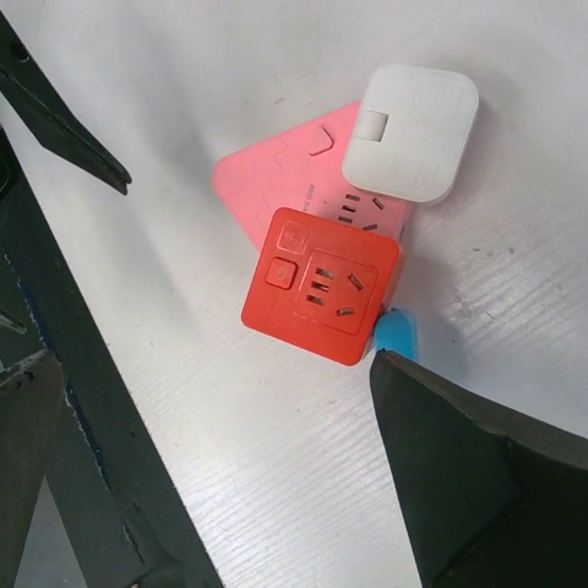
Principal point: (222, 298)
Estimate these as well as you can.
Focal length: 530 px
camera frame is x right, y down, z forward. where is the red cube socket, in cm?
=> (4.7, -1.3, 23.5)
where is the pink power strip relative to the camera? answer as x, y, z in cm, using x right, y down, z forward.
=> (3.4, -7.1, 30.4)
